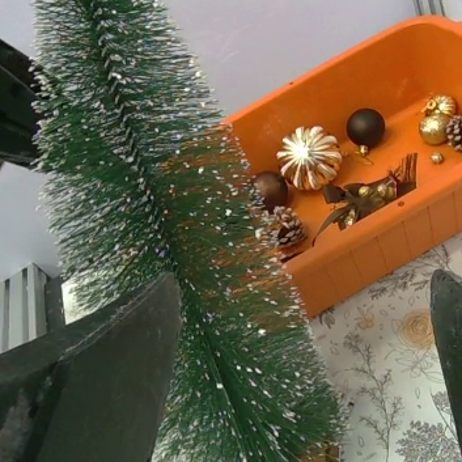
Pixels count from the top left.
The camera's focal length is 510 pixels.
Suppose the gold fluted ornament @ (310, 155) is moved to where the tree now sits. Which way does it go in the image, right or left?
Answer: Left.
If the image gets a direction arrow showing which way the gripper must move to reach the tree, does it point left or right?
Answer: Left.
If this photo were cropped to just its left half, would most of the gold fluted ornament survive the crop?
Answer: No.
